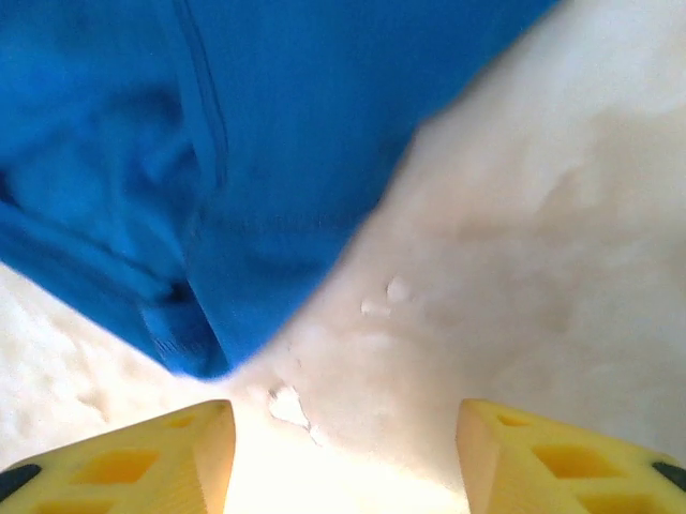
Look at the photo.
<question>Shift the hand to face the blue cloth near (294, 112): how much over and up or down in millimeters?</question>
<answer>Left: 18 mm, up: 55 mm.</answer>
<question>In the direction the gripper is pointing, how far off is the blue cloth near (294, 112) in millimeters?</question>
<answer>About 90 mm.</answer>
